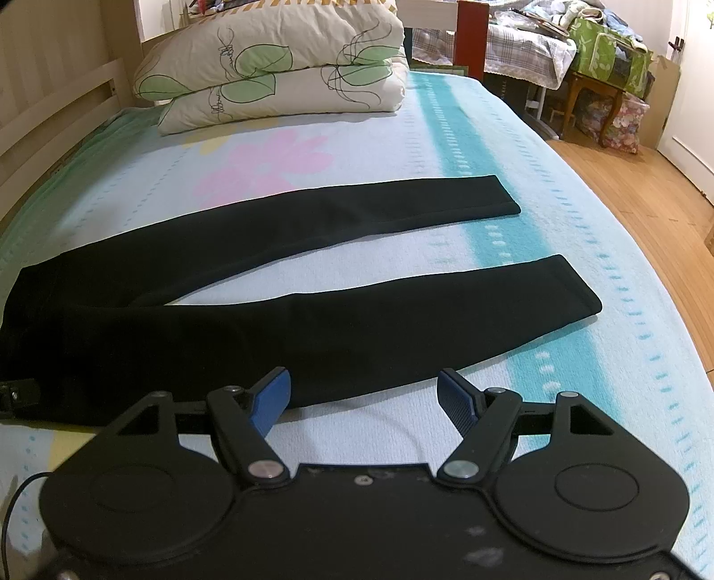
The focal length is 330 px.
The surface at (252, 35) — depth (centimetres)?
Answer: Roughly 50.7 centimetres
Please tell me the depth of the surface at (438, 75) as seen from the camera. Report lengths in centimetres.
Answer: Roughly 90.7 centimetres
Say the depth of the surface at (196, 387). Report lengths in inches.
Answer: Roughly 9.9 inches
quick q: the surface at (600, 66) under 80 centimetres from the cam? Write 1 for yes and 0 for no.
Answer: 0
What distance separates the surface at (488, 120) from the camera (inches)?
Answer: Roughly 25.7 inches
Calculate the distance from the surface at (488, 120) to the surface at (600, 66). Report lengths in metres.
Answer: Roughly 1.239 metres
